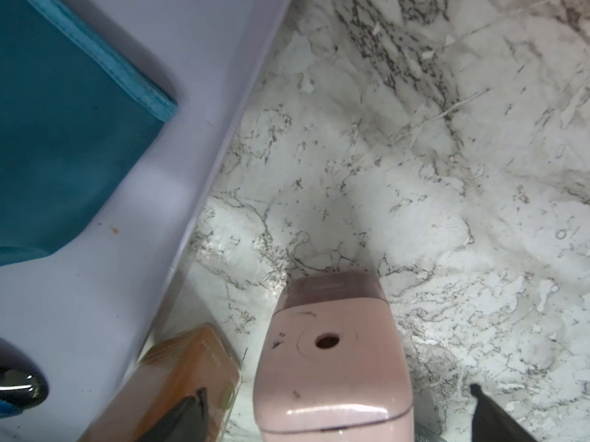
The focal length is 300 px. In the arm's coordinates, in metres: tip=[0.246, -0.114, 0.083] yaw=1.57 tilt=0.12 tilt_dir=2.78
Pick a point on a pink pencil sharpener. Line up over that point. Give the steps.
Pink pencil sharpener: at (331, 395)
Going straight down, the gripper lands at: (331, 410)
Error right in the picture ≈ 0.000 m
Error up in the picture ≈ 0.006 m
Picture right, in the arm's axes = (cos(yaw), sin(yaw)) = (cos(1.57), sin(1.57)) = (0.001, 1.000)
Picture up, in the arm's axes = (-sin(yaw), cos(yaw)) = (-1.000, 0.001)
Move = error right · picture right + error up · picture up = 0.000 · (0.001, 1.000) + 0.006 · (-1.000, 0.001) = (-0.006, 0.000) m
Target = tip + move = (0.246, -0.114) + (-0.006, 0.000) = (0.240, -0.114) m
Distance to move = √((-0.006)² + 0.000²) = 0.006 m
Lined up to begin with (within 0.02 m)? 0.006 < 0.02, so yes
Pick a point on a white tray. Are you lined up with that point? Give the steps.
White tray: at (191, 21)
Going straight down, the gripper lands at: (331, 410)
Error right in the picture ≈ -0.054 m
Error up in the picture ≈ 0.117 m
Picture right, in the arm's axes = (cos(yaw), sin(yaw)) = (cos(1.57), sin(1.57)) = (0.001, 1.000)
Picture up, in the arm's axes = (-sin(yaw), cos(yaw)) = (-1.000, 0.001)
Move = error right · picture right + error up · picture up = -0.054 · (0.001, 1.000) + 0.117 · (-1.000, 0.001) = (-0.117, -0.054) m
Target = tip + move = (0.246, -0.114) + (-0.117, -0.054) = (0.129, -0.168) m
Distance to move = √((-0.117)² + (-0.054)²) = 0.129 m
Lined up (within 0.02 m)? 0.129 ≥ 0.02, so no
